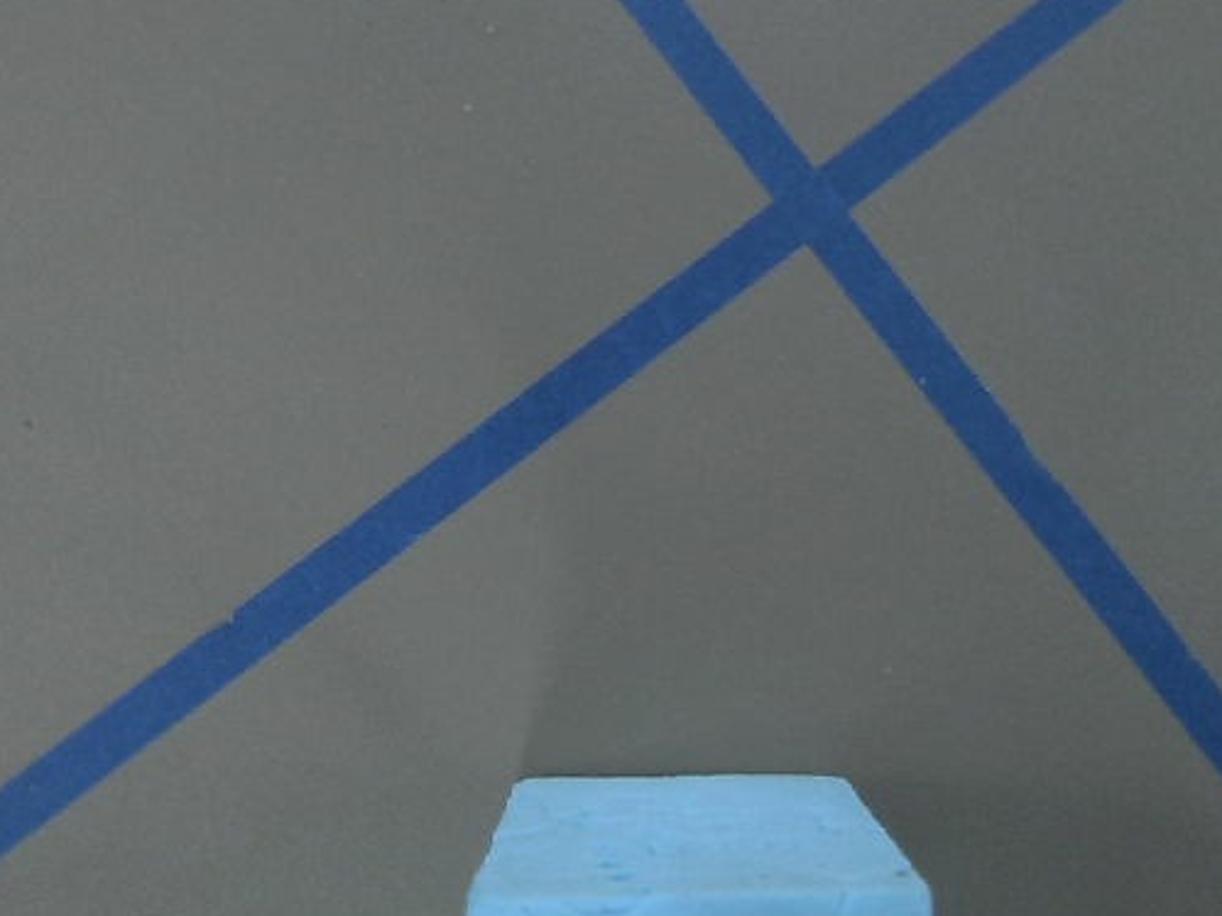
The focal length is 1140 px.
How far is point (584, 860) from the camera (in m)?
0.165
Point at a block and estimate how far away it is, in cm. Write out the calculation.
Pixel: (718, 878)
Edges: (476, 879), (922, 879)
Apparent span = 922 - 476 = 446 px
Physical span ≈ 6.1 cm
Distance from the camera = focal length * physical span / apparent span = 1140 * 6.1 / 446 = 15.6 cm
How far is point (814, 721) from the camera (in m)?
0.212
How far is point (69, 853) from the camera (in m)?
0.206
